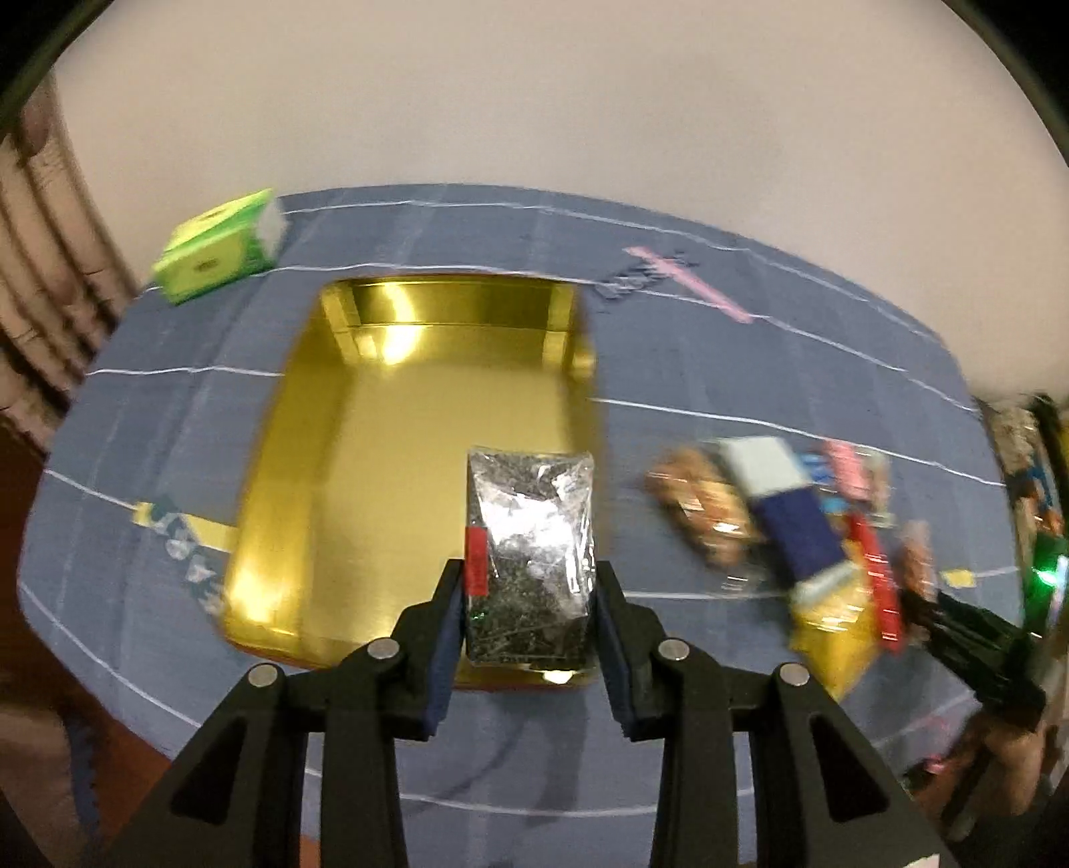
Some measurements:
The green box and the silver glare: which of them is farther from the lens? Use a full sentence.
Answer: Of the green box and the silver glare, the camera is farther from the green box.
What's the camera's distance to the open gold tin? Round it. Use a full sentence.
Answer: Looking through the camera, the open gold tin is about 9 in away.
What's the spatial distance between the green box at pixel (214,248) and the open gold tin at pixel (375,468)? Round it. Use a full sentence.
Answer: In the real scene, the green box and the open gold tin are separated by 12 in, point to point.
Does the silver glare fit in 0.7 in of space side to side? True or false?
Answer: False.
